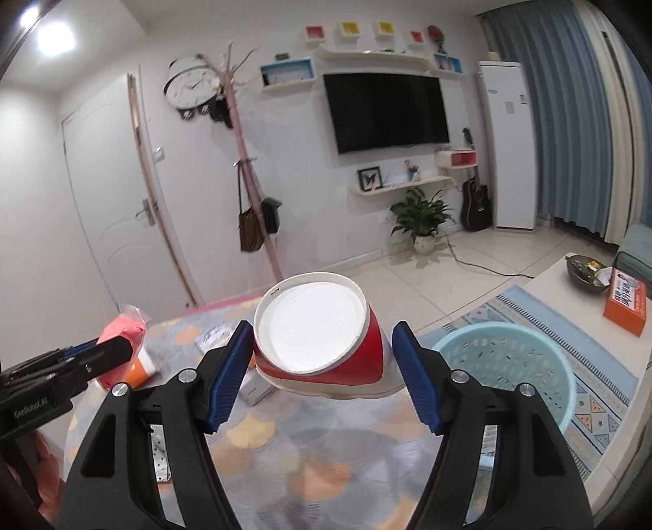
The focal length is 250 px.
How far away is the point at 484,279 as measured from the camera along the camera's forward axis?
1.512 meters

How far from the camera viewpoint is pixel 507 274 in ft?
4.869

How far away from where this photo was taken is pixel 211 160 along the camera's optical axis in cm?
146.8

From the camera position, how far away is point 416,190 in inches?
77.28

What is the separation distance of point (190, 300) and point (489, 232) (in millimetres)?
2776

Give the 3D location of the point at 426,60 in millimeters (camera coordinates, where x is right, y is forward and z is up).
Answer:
(861, 1472, 1745)

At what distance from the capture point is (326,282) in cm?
11.0

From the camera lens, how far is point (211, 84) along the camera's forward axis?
1.235 metres

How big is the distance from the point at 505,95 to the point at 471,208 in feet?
4.010

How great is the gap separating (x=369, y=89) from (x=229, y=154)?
1117 millimetres

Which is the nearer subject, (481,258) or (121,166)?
(121,166)

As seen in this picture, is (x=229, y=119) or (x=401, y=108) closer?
(x=229, y=119)

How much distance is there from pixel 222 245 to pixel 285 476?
1.722 m

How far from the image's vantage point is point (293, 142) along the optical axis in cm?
158.3

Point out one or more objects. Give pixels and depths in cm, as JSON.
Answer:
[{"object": "tilted red-and-white paper cup", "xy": [321, 338], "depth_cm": 9.1}]

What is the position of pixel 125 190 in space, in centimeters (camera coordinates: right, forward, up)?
(-142.2, 130.5, 53.2)

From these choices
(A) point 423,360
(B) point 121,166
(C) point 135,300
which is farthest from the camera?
(C) point 135,300

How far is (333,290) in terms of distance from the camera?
10.6 cm
